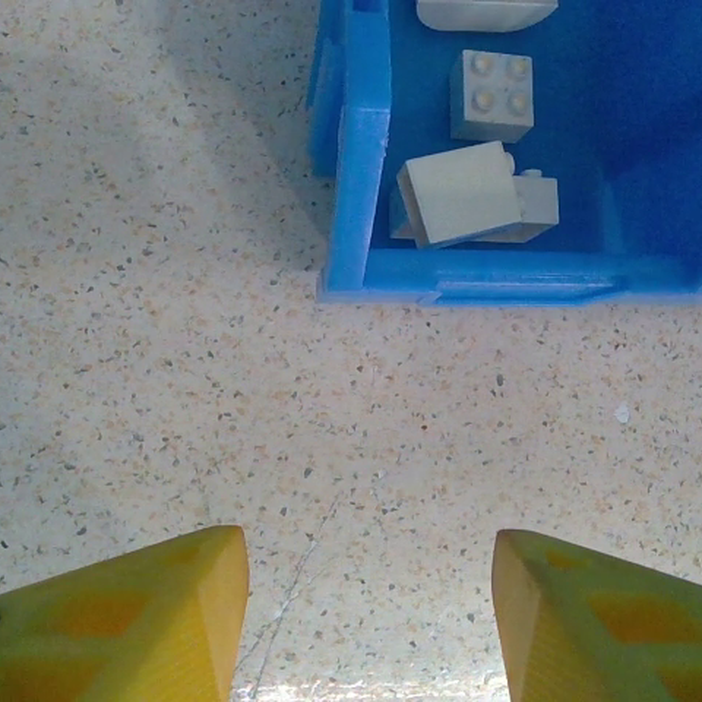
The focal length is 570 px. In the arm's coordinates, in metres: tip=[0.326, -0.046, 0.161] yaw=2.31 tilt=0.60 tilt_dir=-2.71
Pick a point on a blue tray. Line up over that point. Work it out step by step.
Blue tray: pixel (680, 132)
Where the gripper would land: (297, 466)
Error right in the image ≈ 0.143 m
Error up in the image ≈ 0.132 m
Image right, in the arm's axes = (cos(yaw), sin(yaw)) = (cos(2.31), sin(2.31)) = (-0.674, 0.739)
Image up, in the arm's axes = (-sin(yaw), cos(yaw)) = (-0.739, -0.674)
Move = error right × image right + error up × image up = 0.143 × (-0.674, 0.739) + 0.132 × (-0.739, -0.674) = (-0.194, 0.017) m
Target = tip + move = (0.326, -0.046) + (-0.194, 0.017) = (0.132, -0.029) m
Length of the move = √((-0.194)² + 0.017²) = 0.195 m
Lined up already (within 0.02 m)? 0.195 ≥ 0.02, so no
